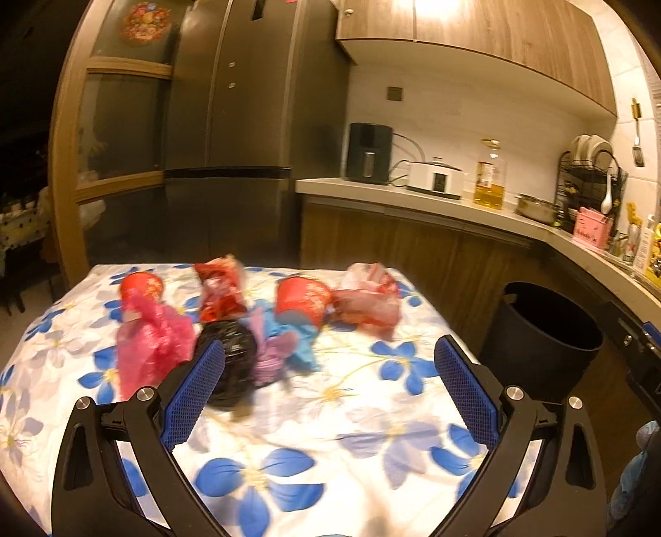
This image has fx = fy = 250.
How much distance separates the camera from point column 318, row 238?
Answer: 100.6 cm
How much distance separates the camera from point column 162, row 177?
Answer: 105.5 cm
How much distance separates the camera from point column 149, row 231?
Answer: 112.1 cm
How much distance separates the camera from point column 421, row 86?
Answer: 108.2 cm
